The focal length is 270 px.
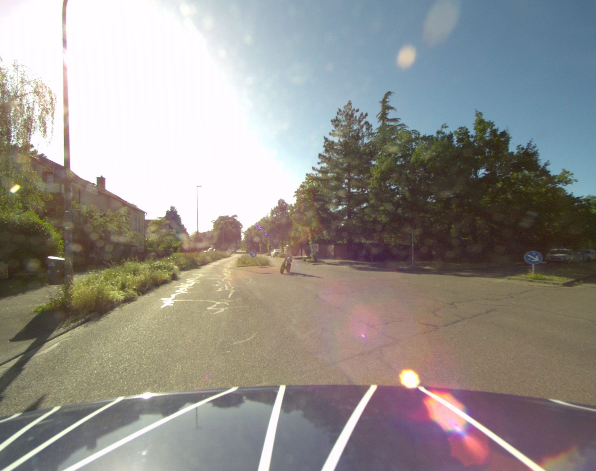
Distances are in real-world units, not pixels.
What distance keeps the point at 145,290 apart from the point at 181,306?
3093 millimetres

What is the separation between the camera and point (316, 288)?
1072 cm

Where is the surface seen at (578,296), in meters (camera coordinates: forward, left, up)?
(10.12, -9.98, -2.20)

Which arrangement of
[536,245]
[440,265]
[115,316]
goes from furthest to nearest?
1. [536,245]
2. [440,265]
3. [115,316]

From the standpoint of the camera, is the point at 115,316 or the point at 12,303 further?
the point at 12,303

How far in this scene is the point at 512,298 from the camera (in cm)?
920

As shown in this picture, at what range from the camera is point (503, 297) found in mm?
9519

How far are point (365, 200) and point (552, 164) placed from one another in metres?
18.0

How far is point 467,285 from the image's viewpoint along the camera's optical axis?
480 inches

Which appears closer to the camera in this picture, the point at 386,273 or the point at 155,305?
the point at 155,305

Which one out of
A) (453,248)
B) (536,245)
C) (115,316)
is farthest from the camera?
(536,245)

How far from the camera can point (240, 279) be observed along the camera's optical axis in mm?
14092

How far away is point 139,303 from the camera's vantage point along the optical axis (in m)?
7.80

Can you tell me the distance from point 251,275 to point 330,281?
5.23m

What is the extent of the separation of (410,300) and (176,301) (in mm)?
7326

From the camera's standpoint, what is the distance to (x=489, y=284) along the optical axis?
1261 cm

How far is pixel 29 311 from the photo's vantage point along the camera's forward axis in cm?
612

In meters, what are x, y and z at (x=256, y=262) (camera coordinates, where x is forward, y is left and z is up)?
(22.76, 3.59, -2.29)

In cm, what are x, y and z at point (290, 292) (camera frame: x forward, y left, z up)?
(977, 30, -209)

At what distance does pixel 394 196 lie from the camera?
22521 mm

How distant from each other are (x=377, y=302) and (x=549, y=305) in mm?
5133

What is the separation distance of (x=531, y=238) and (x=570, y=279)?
77.7ft

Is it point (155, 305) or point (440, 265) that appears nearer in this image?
point (155, 305)
